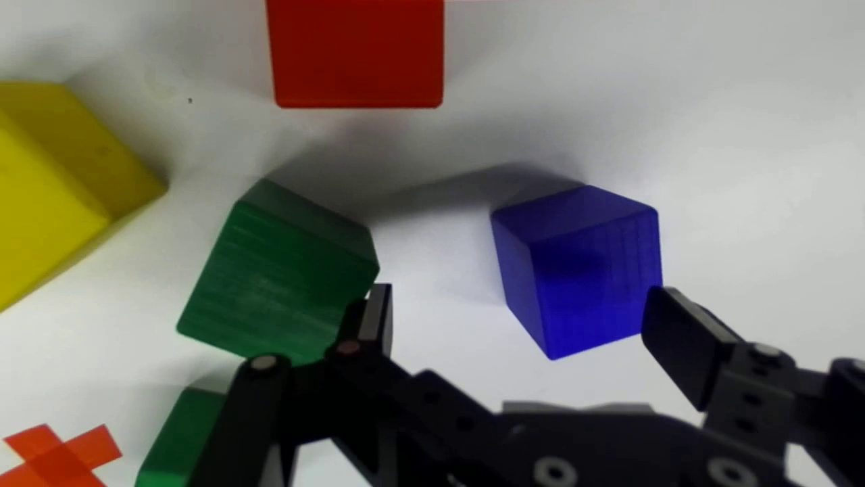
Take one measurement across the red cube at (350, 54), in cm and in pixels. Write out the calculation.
Physical span ≈ 4.9 cm
Opposite edges: (271, 54), (443, 54)
Span in the image = 443 - 271 = 172 px
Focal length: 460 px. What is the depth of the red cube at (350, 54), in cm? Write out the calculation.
Depth = focal length · physical span / span in the image = 460 · 4.9 / 172 = 13.1 cm
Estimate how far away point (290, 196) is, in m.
0.18
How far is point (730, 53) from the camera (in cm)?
20.5
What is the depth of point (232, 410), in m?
0.09
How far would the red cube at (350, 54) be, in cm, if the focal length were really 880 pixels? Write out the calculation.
Depth = focal length · physical span / span in the image = 880 · 4.9 / 172 = 25.1 cm
